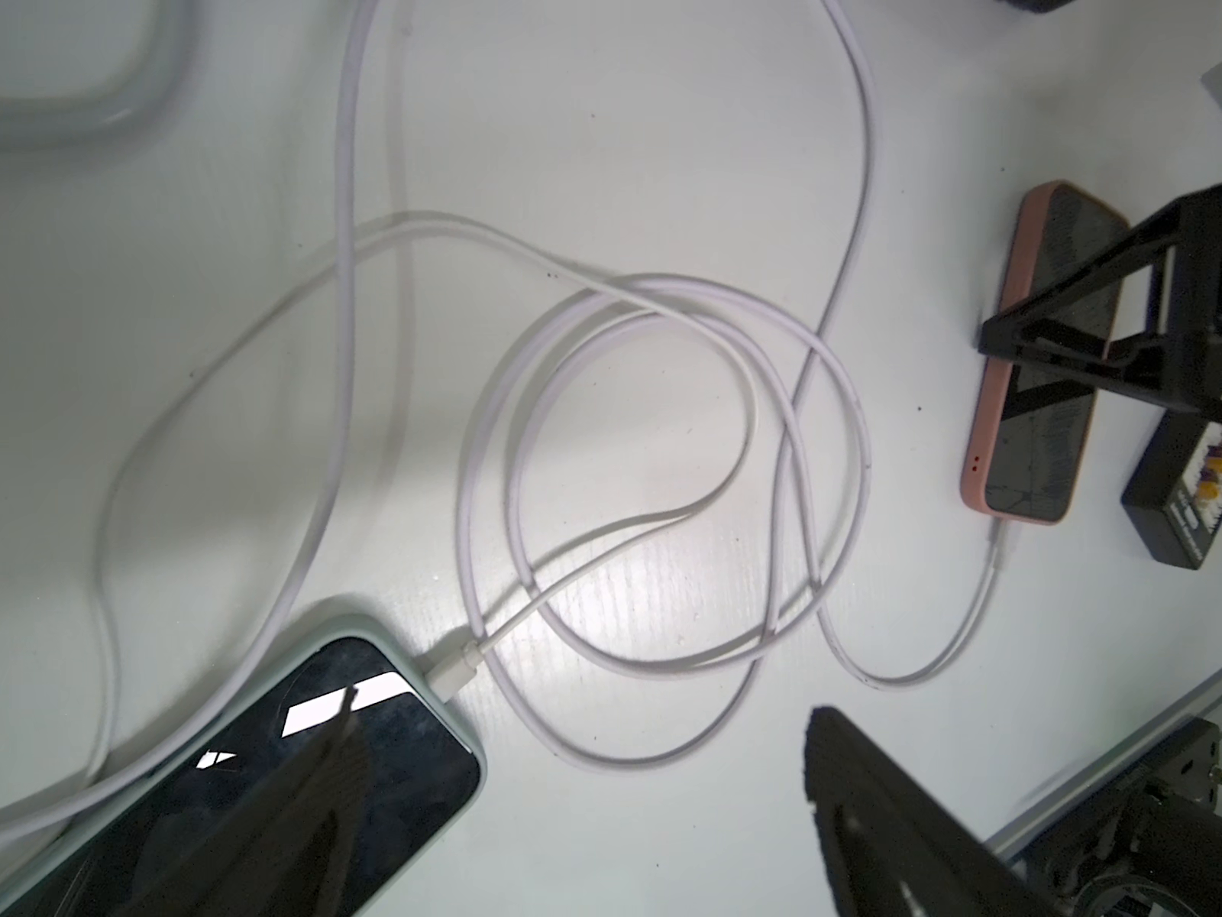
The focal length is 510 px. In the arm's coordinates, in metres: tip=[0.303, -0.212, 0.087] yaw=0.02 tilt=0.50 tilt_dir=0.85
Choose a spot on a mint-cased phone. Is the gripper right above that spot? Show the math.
Mint-cased phone: pixel (415, 768)
Where the gripper would land: (507, 589)
Gap right in the image ≈ -0.030 m
Gap up in the image ≈ -0.047 m
Image right, in the arm's axes = (cos(yaw), sin(yaw)) = (cos(0.02), sin(0.02)) = (1.000, 0.020)
Image up, in the arm's axes = (-sin(yaw), cos(yaw)) = (-0.020, 1.000)
Move = gap right × image right + gap up × image up = -0.030 × (1.000, 0.020) + (-0.047) × (-0.020, 1.000) = (-0.029, -0.048) m
Goal = tip + move = (0.303, -0.212) + (-0.029, -0.048) = (0.274, -0.260) m
Distance to move = √((-0.029)² + (-0.048)²) = 0.056 m
Lined up (within 0.02 m)? 0.056 ≥ 0.02, so no
